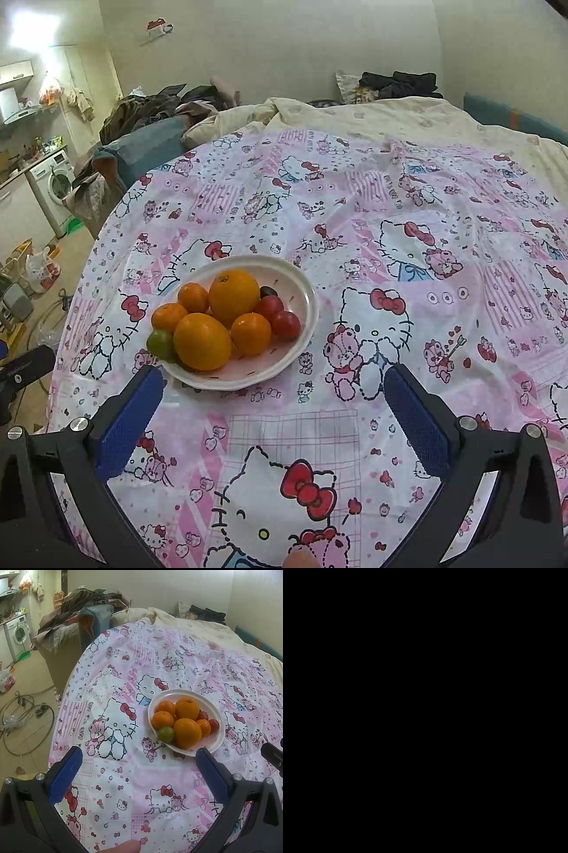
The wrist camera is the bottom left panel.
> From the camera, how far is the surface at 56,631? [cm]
Close to 52 centimetres.
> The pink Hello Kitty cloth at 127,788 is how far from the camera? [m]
Maybe 0.19 metres.
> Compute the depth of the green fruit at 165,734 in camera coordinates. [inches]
About 10 inches from the camera.
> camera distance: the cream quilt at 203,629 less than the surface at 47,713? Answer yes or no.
no
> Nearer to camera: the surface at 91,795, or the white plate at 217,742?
the surface at 91,795
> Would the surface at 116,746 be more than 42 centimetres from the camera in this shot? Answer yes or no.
no
